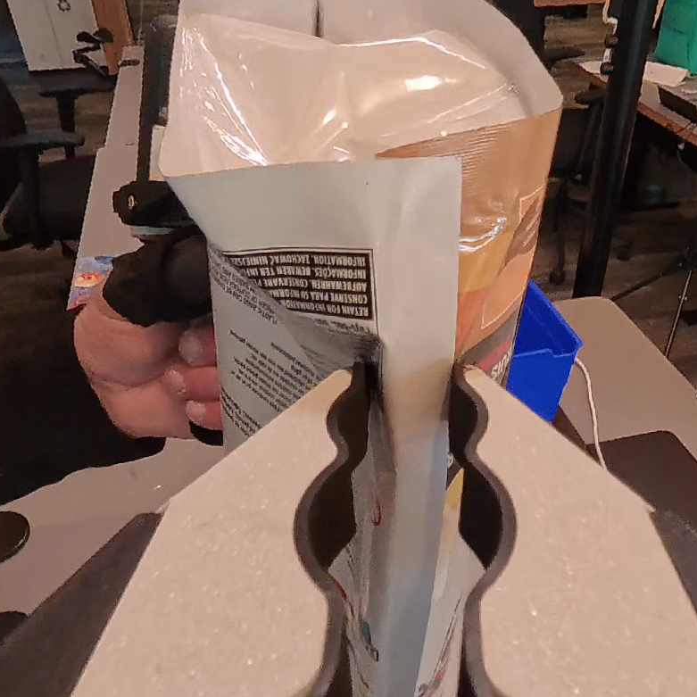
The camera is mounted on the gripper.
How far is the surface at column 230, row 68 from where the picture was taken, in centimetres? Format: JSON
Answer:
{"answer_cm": 15.8}
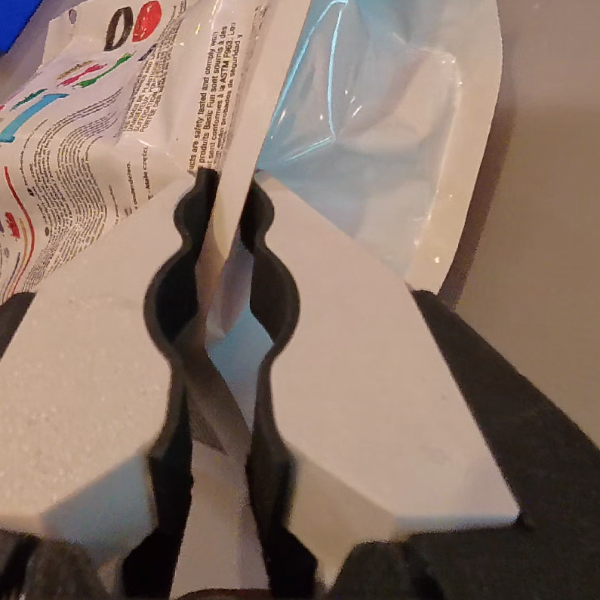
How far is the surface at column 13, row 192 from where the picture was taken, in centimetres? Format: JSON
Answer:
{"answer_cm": 19.4}
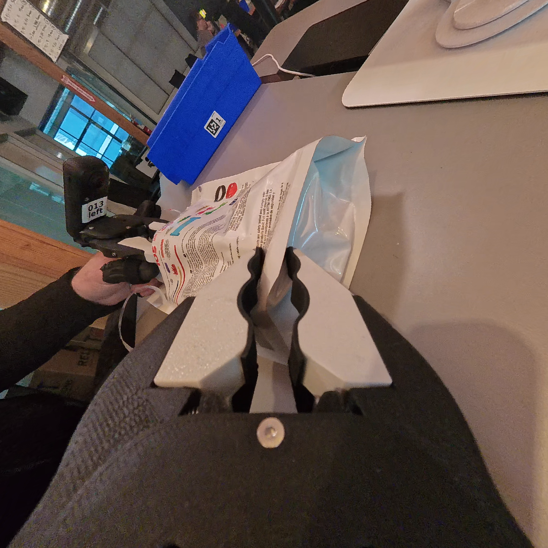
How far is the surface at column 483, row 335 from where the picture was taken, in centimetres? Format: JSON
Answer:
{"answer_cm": 10.8}
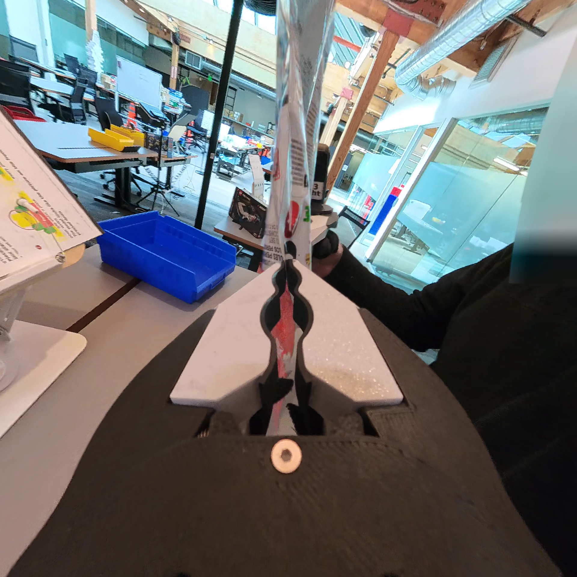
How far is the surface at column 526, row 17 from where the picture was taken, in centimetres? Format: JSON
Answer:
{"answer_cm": 248.9}
